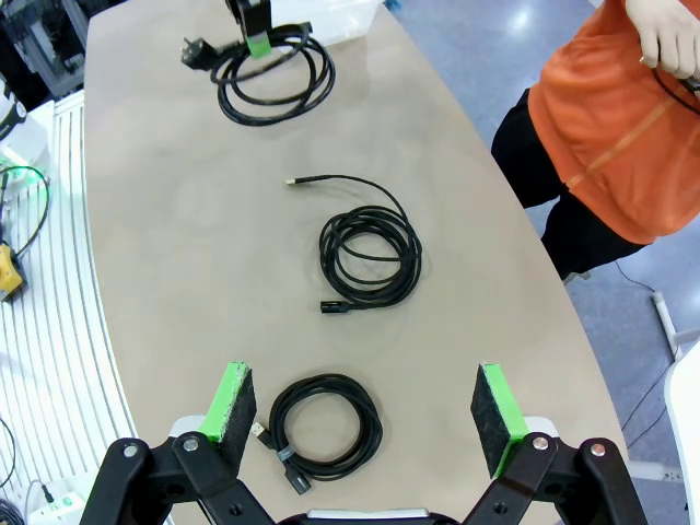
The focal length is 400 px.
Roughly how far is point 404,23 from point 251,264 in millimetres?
2050

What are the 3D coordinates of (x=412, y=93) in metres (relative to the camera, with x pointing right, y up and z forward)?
(0.097, 0.290, 0.596)

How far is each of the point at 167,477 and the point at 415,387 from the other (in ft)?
1.32

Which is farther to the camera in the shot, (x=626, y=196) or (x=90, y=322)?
(x=90, y=322)

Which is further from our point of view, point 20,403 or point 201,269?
point 20,403

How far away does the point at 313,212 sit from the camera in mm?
513

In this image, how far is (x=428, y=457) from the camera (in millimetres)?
432

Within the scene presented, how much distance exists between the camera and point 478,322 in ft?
1.60

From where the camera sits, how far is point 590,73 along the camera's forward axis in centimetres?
47.7

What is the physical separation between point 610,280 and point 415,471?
61.38 inches

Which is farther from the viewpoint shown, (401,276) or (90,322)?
(90,322)

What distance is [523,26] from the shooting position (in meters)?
2.08

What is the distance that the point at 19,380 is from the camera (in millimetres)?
526

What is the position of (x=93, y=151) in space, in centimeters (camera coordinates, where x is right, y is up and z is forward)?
(-40.9, 19.1, 51.3)

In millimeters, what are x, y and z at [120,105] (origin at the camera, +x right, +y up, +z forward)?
(-387, 278, 544)

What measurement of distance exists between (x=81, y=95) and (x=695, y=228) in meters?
2.84

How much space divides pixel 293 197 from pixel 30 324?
0.56 m

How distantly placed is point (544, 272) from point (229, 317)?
0.43 m

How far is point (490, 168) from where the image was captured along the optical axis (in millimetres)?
564

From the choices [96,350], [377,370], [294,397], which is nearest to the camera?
[294,397]

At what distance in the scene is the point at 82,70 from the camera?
145.8 cm

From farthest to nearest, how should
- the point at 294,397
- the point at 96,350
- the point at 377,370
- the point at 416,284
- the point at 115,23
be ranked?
the point at 115,23 → the point at 96,350 → the point at 416,284 → the point at 377,370 → the point at 294,397

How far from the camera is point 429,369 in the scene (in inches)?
18.31
